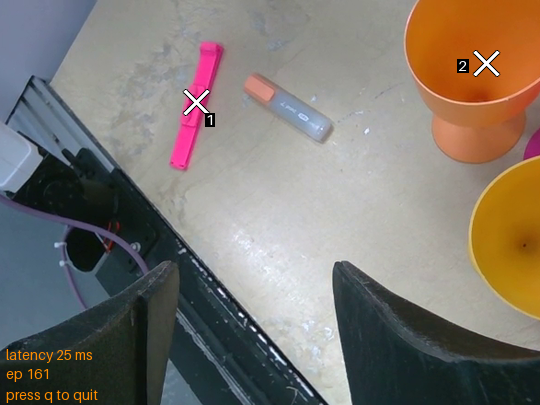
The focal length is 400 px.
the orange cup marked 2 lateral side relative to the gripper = right
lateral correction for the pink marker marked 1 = left
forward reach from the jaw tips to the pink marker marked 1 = 34.5 cm
